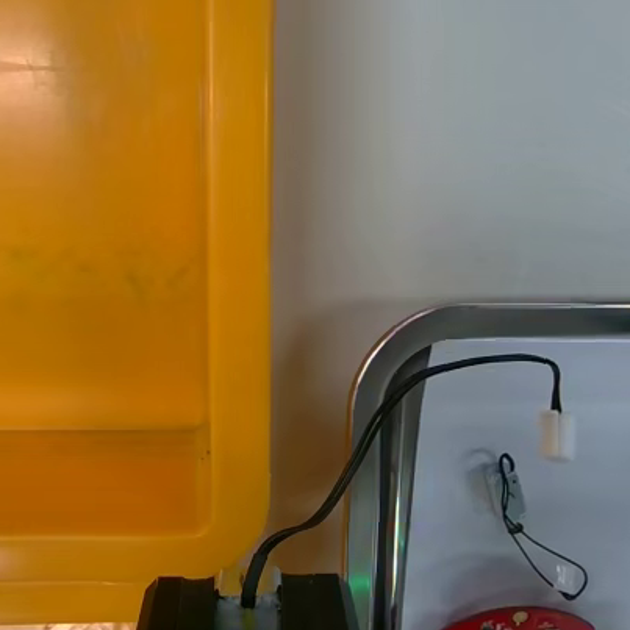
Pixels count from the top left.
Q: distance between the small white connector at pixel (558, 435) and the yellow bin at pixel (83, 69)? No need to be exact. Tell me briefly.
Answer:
Straight line: 23 centimeters.
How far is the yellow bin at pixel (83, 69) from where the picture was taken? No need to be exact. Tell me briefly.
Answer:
Approximately 21 centimeters.
